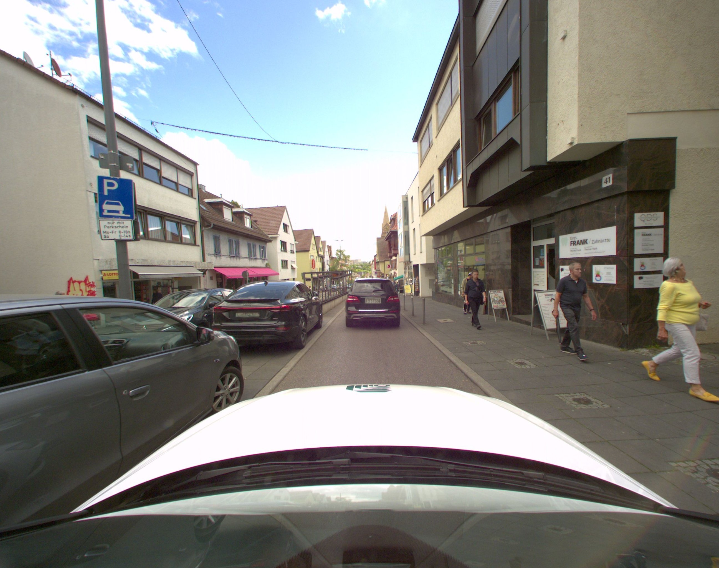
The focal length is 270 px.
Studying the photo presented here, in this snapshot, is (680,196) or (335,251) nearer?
(680,196)

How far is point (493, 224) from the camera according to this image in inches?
374

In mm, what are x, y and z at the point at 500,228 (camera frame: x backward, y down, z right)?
(-9168, -1809, 4646)

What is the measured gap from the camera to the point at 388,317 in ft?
28.6

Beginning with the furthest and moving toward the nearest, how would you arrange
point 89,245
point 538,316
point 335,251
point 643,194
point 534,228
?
point 335,251 → point 89,245 → point 534,228 → point 538,316 → point 643,194

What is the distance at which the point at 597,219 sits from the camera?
5353 mm

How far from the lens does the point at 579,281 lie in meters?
4.89

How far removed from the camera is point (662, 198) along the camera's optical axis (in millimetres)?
4810

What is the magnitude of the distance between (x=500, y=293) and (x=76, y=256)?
59.3ft

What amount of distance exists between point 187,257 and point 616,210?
21.6 metres

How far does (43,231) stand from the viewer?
12255 millimetres

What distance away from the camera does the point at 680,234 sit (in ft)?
16.0

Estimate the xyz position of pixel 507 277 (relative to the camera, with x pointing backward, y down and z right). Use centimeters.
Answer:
(-892, -16, 473)

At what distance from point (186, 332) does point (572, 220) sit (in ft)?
24.3

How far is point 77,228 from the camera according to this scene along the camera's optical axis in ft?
40.1

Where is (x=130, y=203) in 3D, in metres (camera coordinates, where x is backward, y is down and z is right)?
(-4.28, -1.23, -3.72)

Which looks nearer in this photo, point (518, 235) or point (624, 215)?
point (624, 215)

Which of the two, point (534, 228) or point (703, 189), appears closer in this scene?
point (703, 189)

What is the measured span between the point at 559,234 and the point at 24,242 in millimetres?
21088

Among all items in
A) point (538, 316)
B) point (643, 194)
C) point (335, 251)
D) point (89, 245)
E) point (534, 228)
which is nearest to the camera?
point (643, 194)

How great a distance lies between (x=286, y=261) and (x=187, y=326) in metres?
38.8

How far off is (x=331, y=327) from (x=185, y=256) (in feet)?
48.4

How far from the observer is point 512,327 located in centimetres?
762
